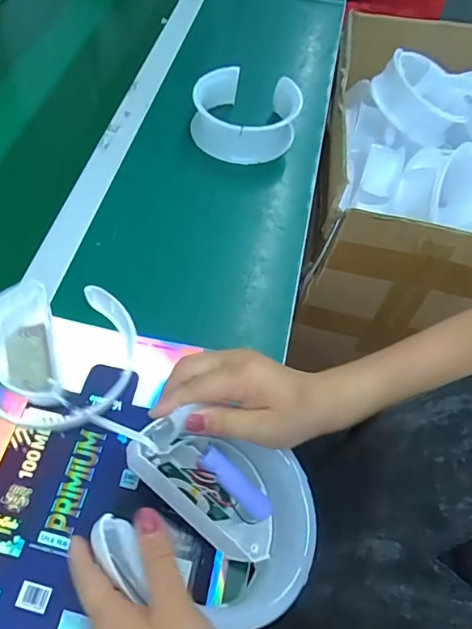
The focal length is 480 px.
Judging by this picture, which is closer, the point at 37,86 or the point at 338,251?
the point at 338,251

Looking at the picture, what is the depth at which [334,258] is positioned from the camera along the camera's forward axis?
621 mm

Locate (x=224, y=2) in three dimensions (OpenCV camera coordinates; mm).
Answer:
(-28, -597, 953)

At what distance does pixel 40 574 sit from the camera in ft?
1.104

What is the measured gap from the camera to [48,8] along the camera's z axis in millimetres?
1273

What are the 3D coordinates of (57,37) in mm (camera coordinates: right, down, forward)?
(-522, -801, 1377)

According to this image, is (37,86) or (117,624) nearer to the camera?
(117,624)

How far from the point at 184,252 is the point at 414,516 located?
1.193 feet

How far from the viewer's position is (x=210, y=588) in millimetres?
342

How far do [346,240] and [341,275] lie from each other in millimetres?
56

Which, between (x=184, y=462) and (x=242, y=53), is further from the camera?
(x=242, y=53)

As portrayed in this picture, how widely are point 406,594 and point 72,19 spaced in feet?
5.114

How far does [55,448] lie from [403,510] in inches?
11.12

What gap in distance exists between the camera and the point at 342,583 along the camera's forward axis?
0.265m

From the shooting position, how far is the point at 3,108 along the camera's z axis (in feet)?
4.865

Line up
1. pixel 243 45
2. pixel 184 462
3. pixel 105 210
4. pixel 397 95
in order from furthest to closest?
1. pixel 243 45
2. pixel 397 95
3. pixel 105 210
4. pixel 184 462

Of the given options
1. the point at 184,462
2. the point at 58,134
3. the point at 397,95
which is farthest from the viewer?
the point at 58,134

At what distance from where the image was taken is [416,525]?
24.1 cm

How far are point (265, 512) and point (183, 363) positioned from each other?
4.93 inches

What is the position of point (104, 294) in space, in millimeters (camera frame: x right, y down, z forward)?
(-132, -20, 466)

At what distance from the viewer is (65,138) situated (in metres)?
1.654

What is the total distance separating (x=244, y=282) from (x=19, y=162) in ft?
4.734

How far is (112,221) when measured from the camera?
536 millimetres
